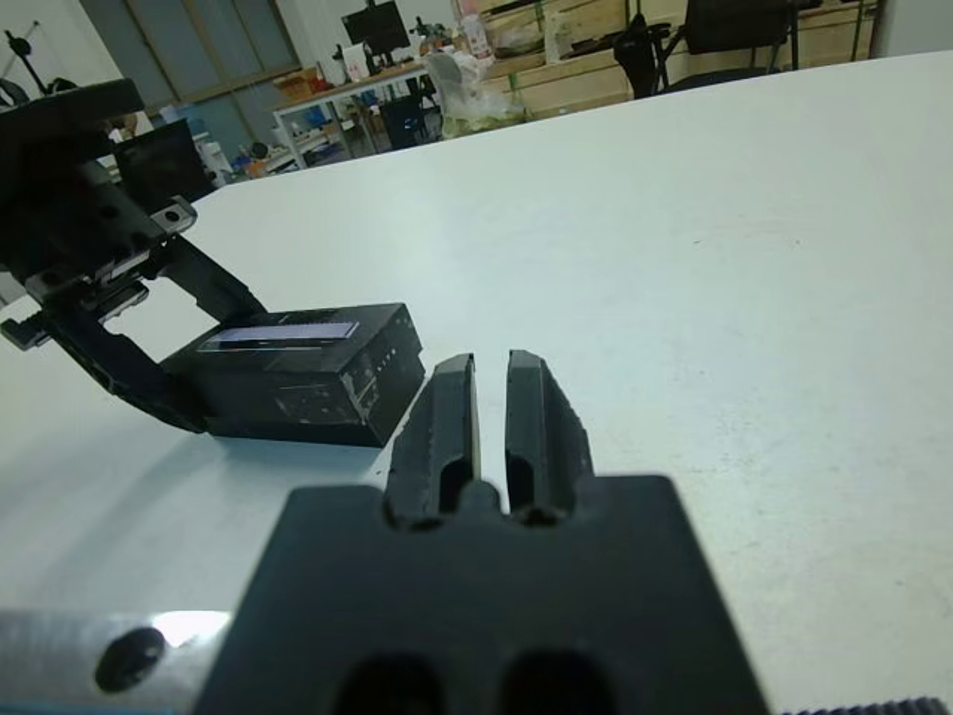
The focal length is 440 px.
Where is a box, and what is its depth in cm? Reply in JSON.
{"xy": [332, 376], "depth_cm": 16.8}
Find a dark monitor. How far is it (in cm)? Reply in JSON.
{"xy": [375, 26], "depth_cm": 321.6}
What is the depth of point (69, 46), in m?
2.809
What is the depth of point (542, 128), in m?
0.562
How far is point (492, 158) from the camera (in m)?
0.517
